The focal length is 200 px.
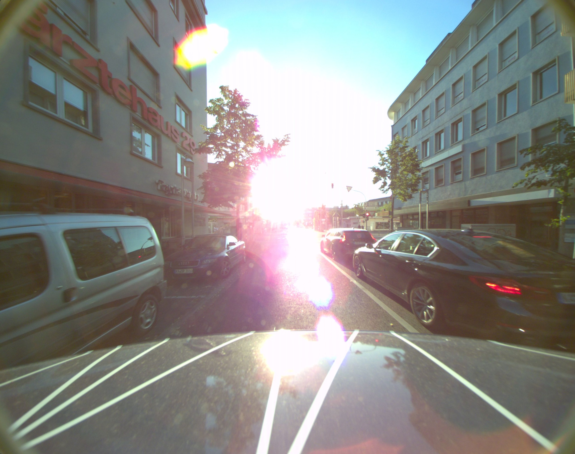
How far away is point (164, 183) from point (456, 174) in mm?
21020

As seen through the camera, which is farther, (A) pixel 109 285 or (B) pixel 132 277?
(B) pixel 132 277

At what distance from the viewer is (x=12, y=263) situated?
1.64m

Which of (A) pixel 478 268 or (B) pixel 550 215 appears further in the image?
(B) pixel 550 215

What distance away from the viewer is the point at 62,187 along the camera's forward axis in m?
4.76

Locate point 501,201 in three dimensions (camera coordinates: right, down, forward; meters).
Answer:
(11.62, -1.53, 11.01)

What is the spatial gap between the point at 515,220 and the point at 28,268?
20.1 m

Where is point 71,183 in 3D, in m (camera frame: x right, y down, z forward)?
(-6.44, -1.37, 6.00)

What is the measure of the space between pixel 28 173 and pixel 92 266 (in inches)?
214

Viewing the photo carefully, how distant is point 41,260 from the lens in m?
1.79

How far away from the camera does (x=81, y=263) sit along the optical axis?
213 centimetres

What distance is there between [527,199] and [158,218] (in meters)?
18.2

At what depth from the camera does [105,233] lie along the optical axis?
2549 mm

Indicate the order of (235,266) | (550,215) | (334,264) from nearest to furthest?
(235,266), (334,264), (550,215)

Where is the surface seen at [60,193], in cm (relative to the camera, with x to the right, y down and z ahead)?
(-473, -75, 418)

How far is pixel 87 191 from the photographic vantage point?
5.53 metres

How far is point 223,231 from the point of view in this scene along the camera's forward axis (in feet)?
127

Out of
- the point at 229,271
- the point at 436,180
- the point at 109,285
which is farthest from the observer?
the point at 436,180

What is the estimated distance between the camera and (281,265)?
8.70 m

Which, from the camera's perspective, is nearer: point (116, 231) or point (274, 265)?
point (116, 231)

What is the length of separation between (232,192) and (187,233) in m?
4.02

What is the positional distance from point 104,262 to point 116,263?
21 cm

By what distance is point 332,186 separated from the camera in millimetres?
21810
